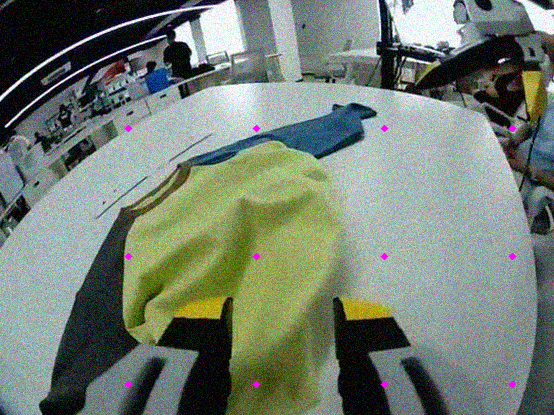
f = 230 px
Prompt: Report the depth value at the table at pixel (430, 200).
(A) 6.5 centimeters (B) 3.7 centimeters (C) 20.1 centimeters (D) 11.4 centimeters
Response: (C) 20.1 centimeters

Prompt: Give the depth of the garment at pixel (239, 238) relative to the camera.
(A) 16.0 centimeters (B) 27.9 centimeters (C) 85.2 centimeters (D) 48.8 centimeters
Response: (A) 16.0 centimeters

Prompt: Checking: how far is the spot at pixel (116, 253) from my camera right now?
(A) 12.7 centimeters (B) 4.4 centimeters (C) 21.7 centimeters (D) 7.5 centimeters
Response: (C) 21.7 centimeters

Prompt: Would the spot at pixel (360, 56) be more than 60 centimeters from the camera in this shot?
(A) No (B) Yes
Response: (B) Yes

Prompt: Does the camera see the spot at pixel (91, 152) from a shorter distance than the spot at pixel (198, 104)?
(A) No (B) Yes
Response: (A) No

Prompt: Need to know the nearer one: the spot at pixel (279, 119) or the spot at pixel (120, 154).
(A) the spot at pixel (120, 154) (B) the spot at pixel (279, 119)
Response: (B) the spot at pixel (279, 119)

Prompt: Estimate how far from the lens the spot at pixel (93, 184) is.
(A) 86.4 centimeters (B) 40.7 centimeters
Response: (B) 40.7 centimeters

